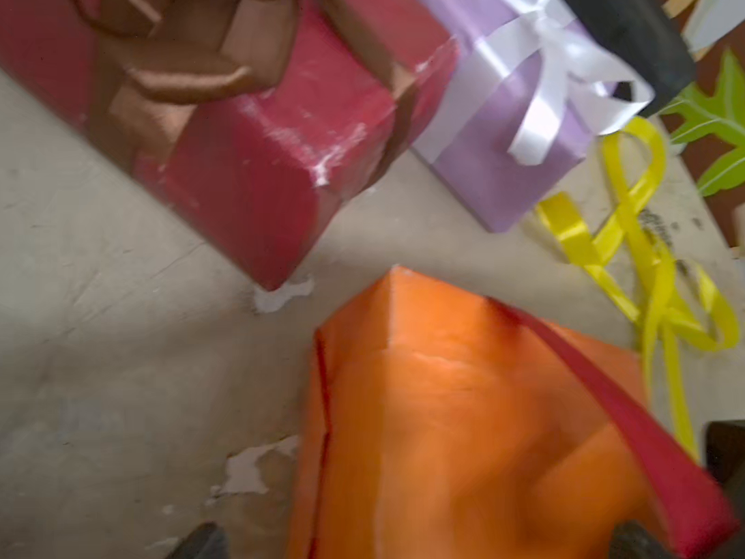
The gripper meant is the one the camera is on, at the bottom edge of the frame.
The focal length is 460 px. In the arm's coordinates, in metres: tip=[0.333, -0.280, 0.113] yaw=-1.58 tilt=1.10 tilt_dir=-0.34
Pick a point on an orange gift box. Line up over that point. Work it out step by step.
Orange gift box: pixel (471, 478)
Going straight down, the gripper lands at: (369, 555)
Error right in the picture ≈ 0.029 m
Error up in the picture ≈ 0.019 m
Picture right, in the arm's axes = (cos(yaw), sin(yaw)) = (cos(-1.58), sin(-1.58)) = (-0.009, -1.000)
Picture up, in the arm's axes = (-sin(yaw), cos(yaw)) = (1.000, -0.009)
Move = error right * picture right + error up * picture up = 0.029 * (-0.009, -1.000) + 0.019 * (1.000, -0.009) = (0.019, -0.029) m
New position = tip + move = (0.333, -0.280) + (0.019, -0.029) = (0.352, -0.309) m
Length of the move = sqrt(0.019^2 + (-0.029)^2) = 0.035 m
Lined up already (within 0.02 m)? 0.035 >= 0.02, so no
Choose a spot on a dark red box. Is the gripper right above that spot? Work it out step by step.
Dark red box: pixel (275, 156)
Going straight down, the gripper lands at: (369, 555)
Error right in the picture ≈ -0.041 m
Error up in the picture ≈ 0.106 m
Picture right, in the arm's axes = (cos(yaw), sin(yaw)) = (cos(-1.58), sin(-1.58)) = (-0.009, -1.000)
Picture up, in the arm's axes = (-sin(yaw), cos(yaw)) = (1.000, -0.009)
Move = error right * picture right + error up * picture up = -0.041 * (-0.009, -1.000) + 0.106 * (1.000, -0.009) = (0.106, 0.040) m
New position = tip + move = (0.333, -0.280) + (0.106, 0.040) = (0.439, -0.240) m
Length of the move = sqrt(0.106^2 + 0.040^2) = 0.113 m
Lined up (within 0.02 m)? 0.113 >= 0.02, so no
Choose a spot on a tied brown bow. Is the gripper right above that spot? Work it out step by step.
Tied brown bow: pixel (198, 11)
Going straight down, the gripper lands at: (369, 555)
Error right in the picture ≈ -0.073 m
Error up in the picture ≈ 0.137 m
Picture right, in the arm's axes = (cos(yaw), sin(yaw)) = (cos(-1.58), sin(-1.58)) = (-0.009, -1.000)
Picture up, in the arm's axes = (-sin(yaw), cos(yaw)) = (1.000, -0.009)
Move = error right * picture right + error up * picture up = -0.073 * (-0.009, -1.000) + 0.137 * (1.000, -0.009) = (0.138, 0.072) m
New position = tip + move = (0.333, -0.280) + (0.138, 0.072) = (0.471, -0.208) m
Length of the move = sqrt(0.138^2 + 0.072^2) = 0.156 m
Lined up (within 0.02 m)? 0.156 >= 0.02, so no
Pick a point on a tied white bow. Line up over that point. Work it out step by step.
Tied white bow: pixel (580, 74)
Going straight down, the gripper lands at: (369, 555)
Error right in the picture ≈ 0.107 m
Error up in the picture ≈ 0.226 m
Picture right, in the arm's axes = (cos(yaw), sin(yaw)) = (cos(-1.58), sin(-1.58)) = (-0.009, -1.000)
Picture up, in the arm's axes = (-sin(yaw), cos(yaw)) = (1.000, -0.009)
Move = error right * picture right + error up * picture up = 0.107 * (-0.009, -1.000) + 0.226 * (1.000, -0.009) = (0.225, -0.109) m
New position = tip + move = (0.333, -0.280) + (0.225, -0.109) = (0.558, -0.389) m
Length of the move = sqrt(0.225^2 + (-0.109)^2) = 0.250 m
Lined up already (within 0.02 m)? 0.250 >= 0.02, so no
